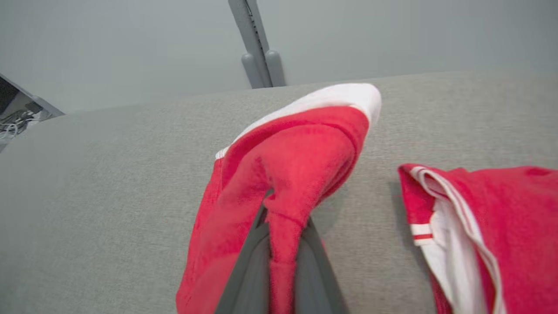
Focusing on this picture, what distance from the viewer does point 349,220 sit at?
0.200 meters

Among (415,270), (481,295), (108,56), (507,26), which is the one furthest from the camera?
(108,56)

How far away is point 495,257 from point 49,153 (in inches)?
25.12

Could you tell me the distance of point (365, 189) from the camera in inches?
8.31

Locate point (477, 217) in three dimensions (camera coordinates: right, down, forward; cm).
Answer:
(14.4, 3.0, 15.1)

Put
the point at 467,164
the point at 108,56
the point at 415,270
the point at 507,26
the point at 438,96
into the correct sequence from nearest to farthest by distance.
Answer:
the point at 415,270 < the point at 467,164 < the point at 438,96 < the point at 507,26 < the point at 108,56

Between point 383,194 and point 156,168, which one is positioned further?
point 156,168

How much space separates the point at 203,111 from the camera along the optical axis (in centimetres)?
33.6

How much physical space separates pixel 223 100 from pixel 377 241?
29.4 cm

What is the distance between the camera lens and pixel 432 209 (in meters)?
0.168

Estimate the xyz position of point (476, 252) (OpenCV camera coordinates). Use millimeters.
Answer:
(134, 52, 140)

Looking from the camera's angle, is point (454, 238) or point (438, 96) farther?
point (438, 96)

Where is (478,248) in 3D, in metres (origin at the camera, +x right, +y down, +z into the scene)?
(0.132, 0.048, 0.137)

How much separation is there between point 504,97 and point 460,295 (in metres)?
0.251

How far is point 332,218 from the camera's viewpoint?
0.204 metres

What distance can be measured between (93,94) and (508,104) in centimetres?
117.3

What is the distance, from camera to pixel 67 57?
0.671 m

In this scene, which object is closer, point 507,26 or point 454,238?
point 454,238

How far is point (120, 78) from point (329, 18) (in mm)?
708

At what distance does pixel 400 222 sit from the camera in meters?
0.190

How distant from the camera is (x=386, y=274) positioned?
17.4 centimetres

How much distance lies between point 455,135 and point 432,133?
0.022 meters

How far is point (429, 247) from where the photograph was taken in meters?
0.158
